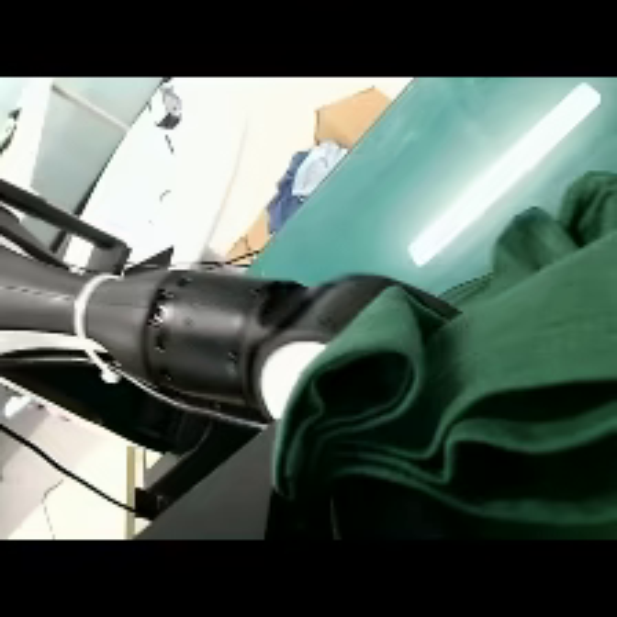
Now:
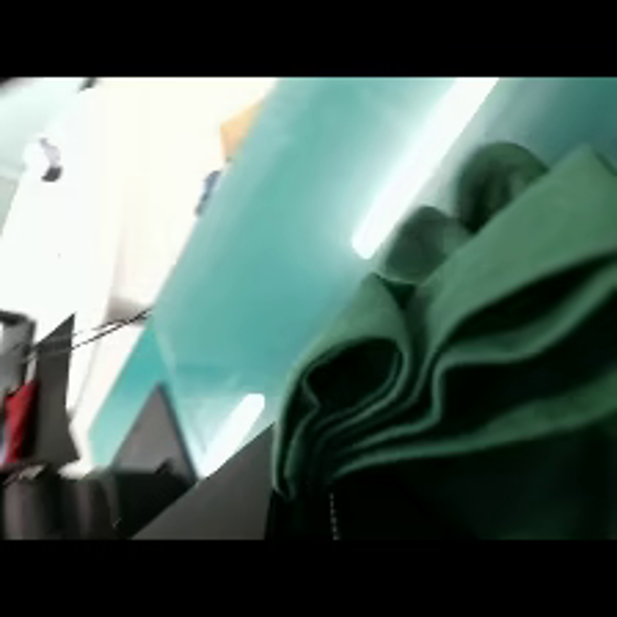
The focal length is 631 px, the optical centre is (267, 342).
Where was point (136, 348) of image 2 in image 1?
hidden
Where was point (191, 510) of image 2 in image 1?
on the gripper
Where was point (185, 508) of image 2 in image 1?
on the gripper
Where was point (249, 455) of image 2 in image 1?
on the gripper
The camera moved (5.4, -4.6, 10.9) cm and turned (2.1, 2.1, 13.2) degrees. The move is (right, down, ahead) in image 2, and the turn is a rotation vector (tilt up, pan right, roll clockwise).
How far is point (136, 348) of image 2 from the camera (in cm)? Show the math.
In image 1: hidden, so can't triangulate
Depth by eye ≈ 63.6 cm
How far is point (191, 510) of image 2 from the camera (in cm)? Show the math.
In image 1: it moves with the camera, so can't triangulate
Depth by eye ≈ 11.3 cm
